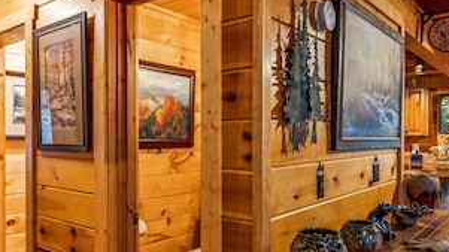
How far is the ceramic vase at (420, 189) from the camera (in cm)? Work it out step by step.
Endpoints: (404, 191), (440, 191)
Physical size ≈ 23.0 cm
Apparent size = 440 − 404 = 36 px
Focal length ≈ 390 px
Distance from the camera = focal length × physical size / apparent size = 390 × 23.0 / 36 = 249.2 cm
